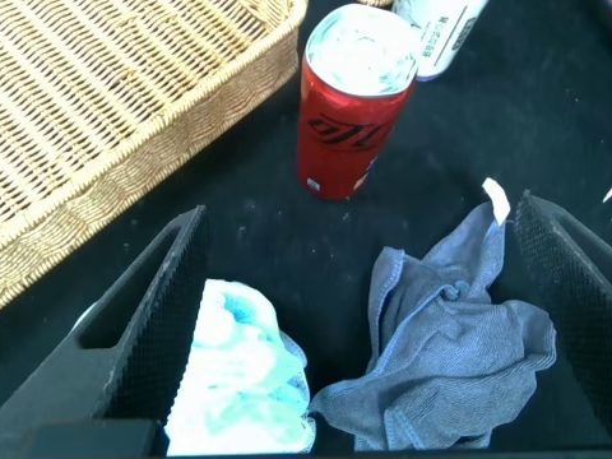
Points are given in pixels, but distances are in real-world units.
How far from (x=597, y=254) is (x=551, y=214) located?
0.016m

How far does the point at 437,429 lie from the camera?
0.263 metres

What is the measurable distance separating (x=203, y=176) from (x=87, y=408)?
0.269m

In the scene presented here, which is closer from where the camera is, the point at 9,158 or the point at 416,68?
the point at 416,68

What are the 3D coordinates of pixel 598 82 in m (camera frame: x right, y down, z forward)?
(0.278, -0.140, 0.372)

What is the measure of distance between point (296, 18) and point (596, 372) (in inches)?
10.91

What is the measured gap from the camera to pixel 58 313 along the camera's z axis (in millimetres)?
290

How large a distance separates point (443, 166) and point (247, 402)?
0.240 meters

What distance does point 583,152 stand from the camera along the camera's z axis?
35.2cm

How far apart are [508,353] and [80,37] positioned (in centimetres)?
39.4

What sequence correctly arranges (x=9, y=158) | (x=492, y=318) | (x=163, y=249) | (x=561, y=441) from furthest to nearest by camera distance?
(x=9, y=158) → (x=561, y=441) → (x=492, y=318) → (x=163, y=249)

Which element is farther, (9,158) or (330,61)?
(9,158)

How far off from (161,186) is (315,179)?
0.389 feet

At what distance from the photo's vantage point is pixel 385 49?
0.193 metres

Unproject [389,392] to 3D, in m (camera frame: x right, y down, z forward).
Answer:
(0.055, 0.107, 0.269)

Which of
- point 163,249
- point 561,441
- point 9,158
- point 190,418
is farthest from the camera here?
point 9,158

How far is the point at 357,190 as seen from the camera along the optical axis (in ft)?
1.070

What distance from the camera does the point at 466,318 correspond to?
0.261m

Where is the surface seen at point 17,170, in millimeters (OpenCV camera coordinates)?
(-207, -43, 306)

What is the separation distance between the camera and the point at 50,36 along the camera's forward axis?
334mm

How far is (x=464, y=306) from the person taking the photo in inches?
10.47

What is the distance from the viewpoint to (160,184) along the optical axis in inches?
12.54
